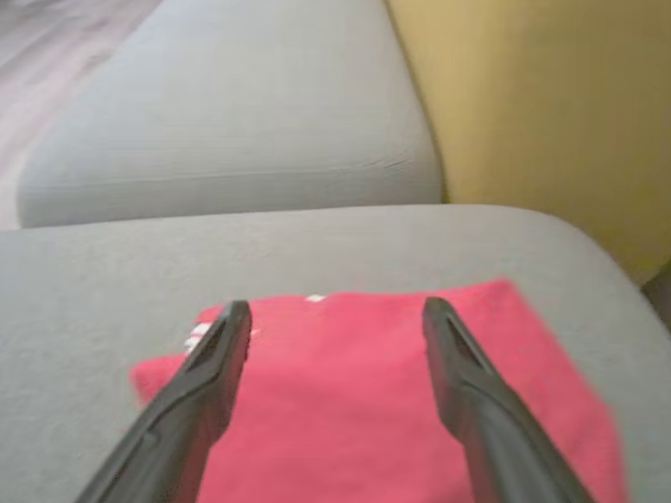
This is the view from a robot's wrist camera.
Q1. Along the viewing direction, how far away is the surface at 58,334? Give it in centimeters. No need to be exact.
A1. 28 centimeters.

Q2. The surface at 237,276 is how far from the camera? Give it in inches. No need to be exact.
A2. I'd say 13 inches.

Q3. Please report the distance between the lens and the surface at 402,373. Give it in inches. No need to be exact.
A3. It's about 7 inches away.

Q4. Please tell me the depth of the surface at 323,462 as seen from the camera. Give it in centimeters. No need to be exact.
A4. Roughly 17 centimeters.

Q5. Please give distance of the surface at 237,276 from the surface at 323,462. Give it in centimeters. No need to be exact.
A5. roughly 18 centimeters

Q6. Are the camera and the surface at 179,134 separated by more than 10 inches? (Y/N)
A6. Y

